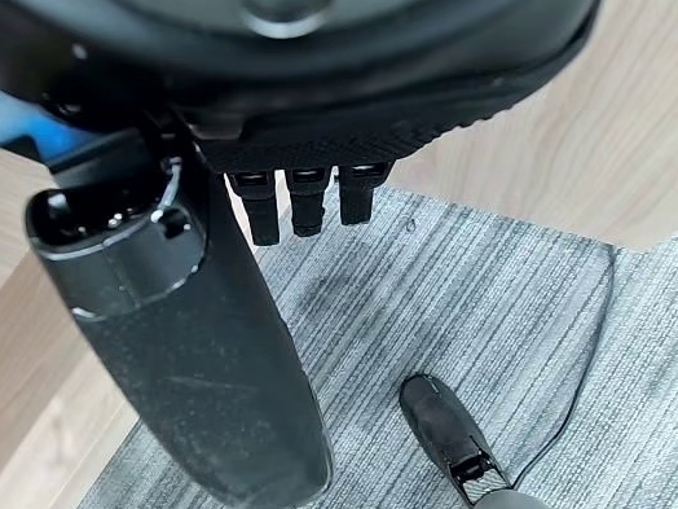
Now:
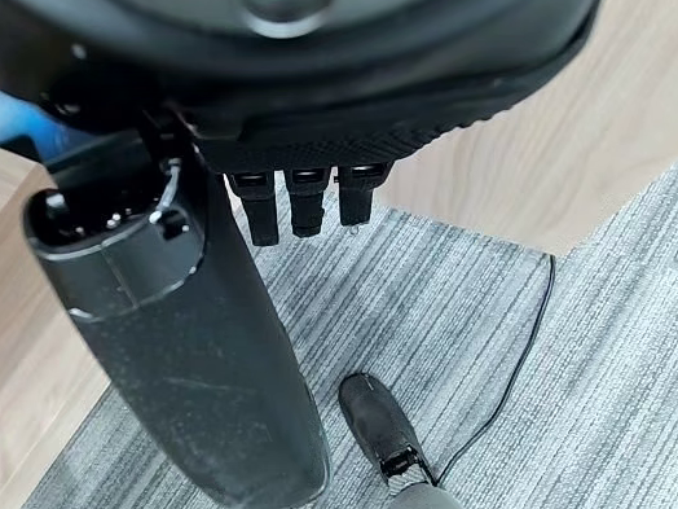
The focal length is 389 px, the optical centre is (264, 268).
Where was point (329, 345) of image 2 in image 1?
[387, 345]
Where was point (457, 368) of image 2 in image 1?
[527, 369]
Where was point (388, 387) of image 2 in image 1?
[453, 389]
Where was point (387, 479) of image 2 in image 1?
[460, 485]
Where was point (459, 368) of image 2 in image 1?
[530, 369]
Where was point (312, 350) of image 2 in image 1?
[369, 350]
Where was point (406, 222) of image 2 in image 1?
[467, 217]
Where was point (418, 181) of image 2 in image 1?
[493, 174]
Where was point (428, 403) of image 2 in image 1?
[497, 406]
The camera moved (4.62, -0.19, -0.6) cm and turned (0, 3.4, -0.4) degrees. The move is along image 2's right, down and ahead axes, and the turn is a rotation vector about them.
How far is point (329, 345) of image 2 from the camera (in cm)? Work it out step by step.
Same point in image 1: (387, 345)
Lens distortion: small
Without the rotation = (387, 345) rotated by (0, -3.4, 0.4) degrees = (362, 344)
Parallax in x = 362 - 329 = 33 px
Pixels from centre = 362 - 264 = 98 px
Depth = (focal length * move right - pixels from centre * move ahead) / parallax = (389 * 4.62 - 98 * (-0.6)) / 33 = (1797.18 - (-58.8)) / 33 = 1855.98 / 33 = 56.2 cm
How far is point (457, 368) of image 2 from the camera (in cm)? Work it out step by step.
Same point in image 1: (527, 369)
Lens distortion: small
Without the rotation = (527, 369) rotated by (0, -3.4, 0.4) degrees = (494, 367)
Parallax in x = 494 - 457 = 37 px
Pixels from centre = 494 - 264 = 230 px
Depth = (focal length * move right - pixels from centre * move ahead) / parallax = (389 * 4.62 - 230 * (-0.6)) / 37 = (1797.18 - (-138)) / 37 = 1935.18 / 37 = 52.3 cm
